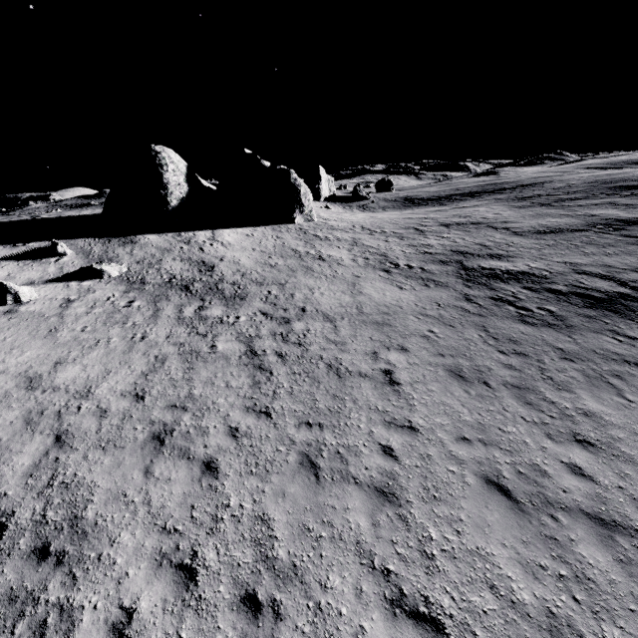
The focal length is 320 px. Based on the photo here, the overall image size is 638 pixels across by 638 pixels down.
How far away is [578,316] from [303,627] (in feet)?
49.4

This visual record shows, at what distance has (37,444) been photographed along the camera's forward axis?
830 cm

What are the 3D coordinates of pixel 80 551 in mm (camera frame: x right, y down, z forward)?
(-4467, 4355, 5969)

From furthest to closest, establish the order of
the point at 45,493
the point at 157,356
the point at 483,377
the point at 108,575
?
the point at 157,356, the point at 483,377, the point at 45,493, the point at 108,575

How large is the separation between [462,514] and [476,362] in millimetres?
5962

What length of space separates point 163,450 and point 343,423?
4.72 meters

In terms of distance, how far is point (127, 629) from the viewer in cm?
495

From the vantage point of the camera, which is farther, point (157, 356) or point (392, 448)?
point (157, 356)

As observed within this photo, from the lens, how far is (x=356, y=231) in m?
31.9

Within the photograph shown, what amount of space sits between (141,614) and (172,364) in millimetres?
7701

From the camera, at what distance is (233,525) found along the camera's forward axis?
6.41 meters

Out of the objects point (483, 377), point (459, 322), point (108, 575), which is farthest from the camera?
point (459, 322)

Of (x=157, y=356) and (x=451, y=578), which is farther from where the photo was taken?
(x=157, y=356)

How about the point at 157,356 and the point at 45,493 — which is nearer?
the point at 45,493

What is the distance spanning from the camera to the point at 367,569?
5.61 m

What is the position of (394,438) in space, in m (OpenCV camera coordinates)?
(1.96, 3.10, 8.30)

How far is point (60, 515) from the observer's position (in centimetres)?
659

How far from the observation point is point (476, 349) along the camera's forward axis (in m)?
11.9

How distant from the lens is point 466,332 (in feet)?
43.0

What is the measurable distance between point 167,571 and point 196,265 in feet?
62.6

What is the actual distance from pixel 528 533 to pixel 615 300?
13717 mm

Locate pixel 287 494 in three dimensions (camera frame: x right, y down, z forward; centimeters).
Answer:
(-69, 385, 699)

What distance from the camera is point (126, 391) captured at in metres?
10.3
